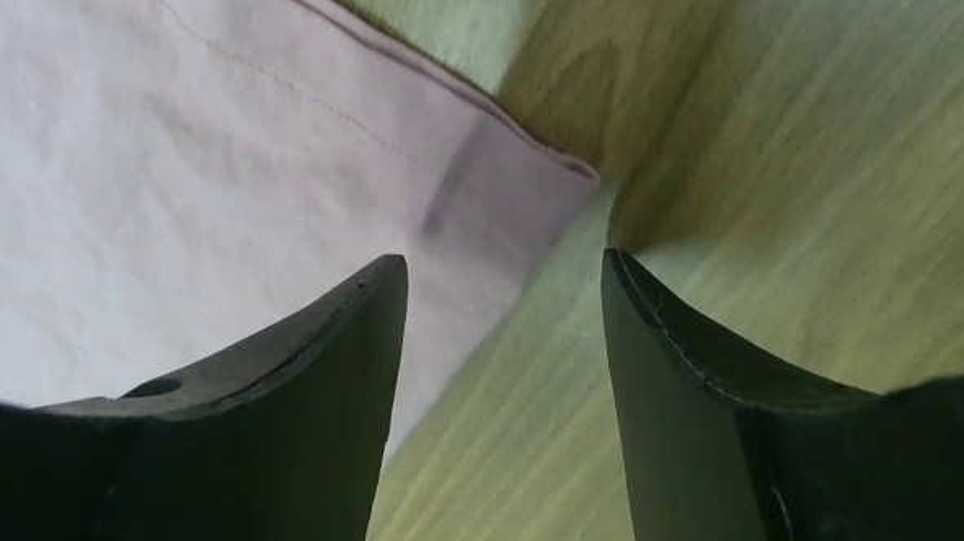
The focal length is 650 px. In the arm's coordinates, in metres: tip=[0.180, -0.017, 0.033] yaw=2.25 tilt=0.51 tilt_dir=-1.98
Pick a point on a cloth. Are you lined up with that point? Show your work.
Cloth: pixel (219, 144)
Spot straight below the gripper: (515, 244)
Offset right in the picture ~ -0.078 m
Offset up in the picture ~ 0.022 m
Picture right, in the arm's axes = (cos(yaw), sin(yaw)) = (cos(2.25), sin(2.25)) = (-0.628, 0.778)
Picture up, in the arm's axes = (-sin(yaw), cos(yaw)) = (-0.778, -0.628)
Move = offset right * picture right + offset up * picture up = -0.078 * (-0.628, 0.778) + 0.022 * (-0.778, -0.628) = (0.032, -0.074) m
New position = tip + move = (0.180, -0.017) + (0.032, -0.074) = (0.212, -0.091) m
Distance to move = sqrt(0.032**2 + (-0.074)**2) = 0.081 m
Lined up (within 0.02 m)? 0.081 >= 0.02, so no
